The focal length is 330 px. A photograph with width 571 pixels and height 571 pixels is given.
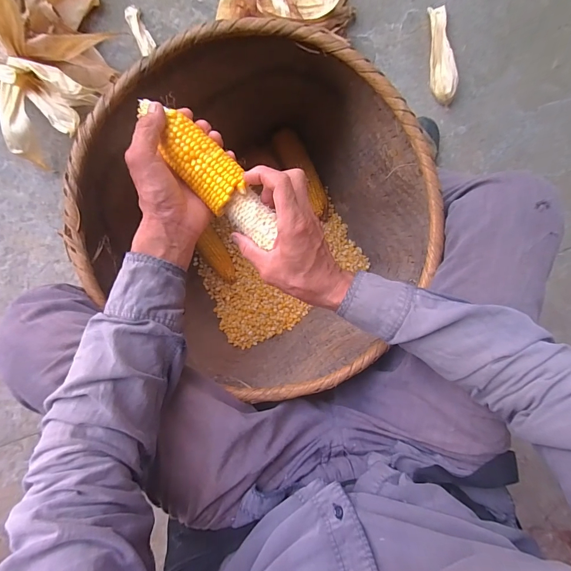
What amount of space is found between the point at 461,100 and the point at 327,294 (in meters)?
0.772

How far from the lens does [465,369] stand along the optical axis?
0.329m

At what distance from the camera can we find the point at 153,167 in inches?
12.14

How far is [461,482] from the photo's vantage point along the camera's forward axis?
1.269 feet

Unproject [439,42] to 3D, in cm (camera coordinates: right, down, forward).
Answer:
(36.6, -57.7, 77.9)

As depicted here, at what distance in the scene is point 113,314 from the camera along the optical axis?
0.987 ft

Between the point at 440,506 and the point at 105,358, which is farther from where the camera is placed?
the point at 440,506

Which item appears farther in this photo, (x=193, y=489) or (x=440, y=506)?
(x=193, y=489)

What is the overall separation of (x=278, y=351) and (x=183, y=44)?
536 mm

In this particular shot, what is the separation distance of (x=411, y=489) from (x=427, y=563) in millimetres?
59

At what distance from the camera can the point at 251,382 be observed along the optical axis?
57.6 centimetres

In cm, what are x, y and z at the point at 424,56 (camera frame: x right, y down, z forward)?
(33.8, -55.5, 79.5)

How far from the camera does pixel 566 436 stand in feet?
0.850

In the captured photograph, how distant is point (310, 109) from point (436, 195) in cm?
37.8

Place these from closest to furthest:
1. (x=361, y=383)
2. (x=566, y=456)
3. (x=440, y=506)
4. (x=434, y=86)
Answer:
(x=566, y=456) → (x=440, y=506) → (x=361, y=383) → (x=434, y=86)

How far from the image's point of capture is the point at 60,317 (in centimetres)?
33.3

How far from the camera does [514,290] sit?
0.353 meters

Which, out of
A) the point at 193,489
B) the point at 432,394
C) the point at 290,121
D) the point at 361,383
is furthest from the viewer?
the point at 290,121

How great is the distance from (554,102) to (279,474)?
3.483 ft

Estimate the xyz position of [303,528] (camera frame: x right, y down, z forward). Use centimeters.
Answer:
(1.8, 23.3, 31.4)

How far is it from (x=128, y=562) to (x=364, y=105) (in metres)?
0.590

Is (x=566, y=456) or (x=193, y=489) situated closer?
(x=566, y=456)

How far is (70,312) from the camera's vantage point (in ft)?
1.132
